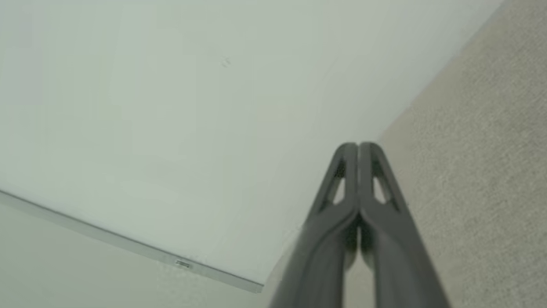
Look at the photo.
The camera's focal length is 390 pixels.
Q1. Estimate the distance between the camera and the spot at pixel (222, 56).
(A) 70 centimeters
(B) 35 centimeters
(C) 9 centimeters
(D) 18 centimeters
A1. A

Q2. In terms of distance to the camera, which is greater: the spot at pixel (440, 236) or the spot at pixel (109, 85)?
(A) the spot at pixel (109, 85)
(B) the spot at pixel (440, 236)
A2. A

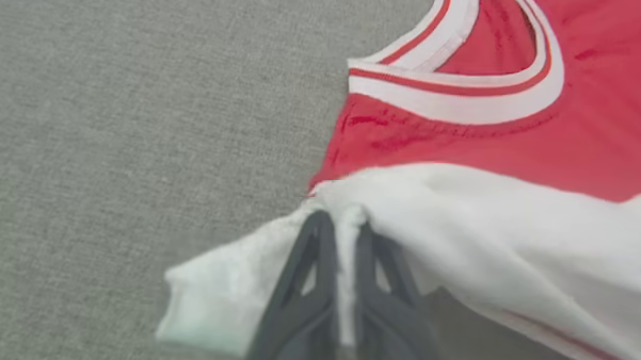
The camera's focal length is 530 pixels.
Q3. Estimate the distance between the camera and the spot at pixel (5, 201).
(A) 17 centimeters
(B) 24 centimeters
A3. A

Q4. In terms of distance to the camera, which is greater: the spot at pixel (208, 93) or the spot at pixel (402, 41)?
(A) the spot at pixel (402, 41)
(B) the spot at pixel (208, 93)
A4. A

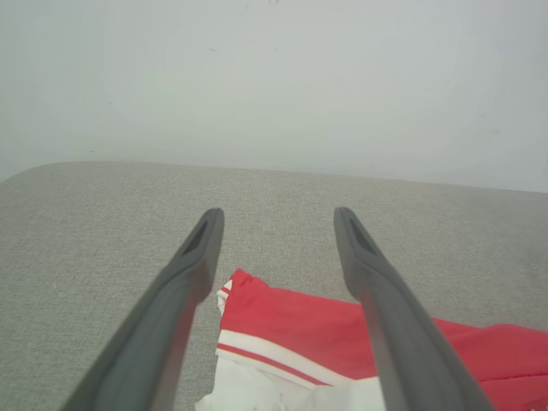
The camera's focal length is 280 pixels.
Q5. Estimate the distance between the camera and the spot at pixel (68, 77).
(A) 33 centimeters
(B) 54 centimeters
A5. B

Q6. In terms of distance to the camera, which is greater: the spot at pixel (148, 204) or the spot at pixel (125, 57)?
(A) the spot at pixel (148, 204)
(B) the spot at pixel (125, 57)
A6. B

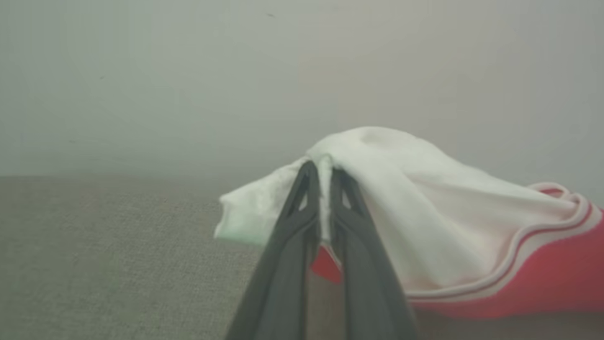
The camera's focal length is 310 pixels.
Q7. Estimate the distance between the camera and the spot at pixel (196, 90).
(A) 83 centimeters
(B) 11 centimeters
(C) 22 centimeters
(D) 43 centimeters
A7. D

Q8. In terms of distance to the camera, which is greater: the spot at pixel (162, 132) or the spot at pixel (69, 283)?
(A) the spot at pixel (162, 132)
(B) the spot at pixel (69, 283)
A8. A

